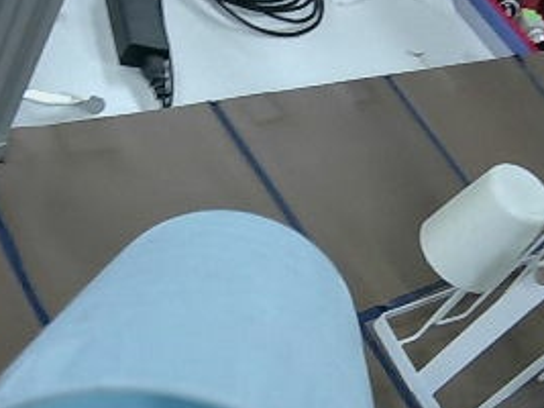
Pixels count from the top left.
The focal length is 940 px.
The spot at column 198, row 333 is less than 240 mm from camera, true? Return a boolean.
True
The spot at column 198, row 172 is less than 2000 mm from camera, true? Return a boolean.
True
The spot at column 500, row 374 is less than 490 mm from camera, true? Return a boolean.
False
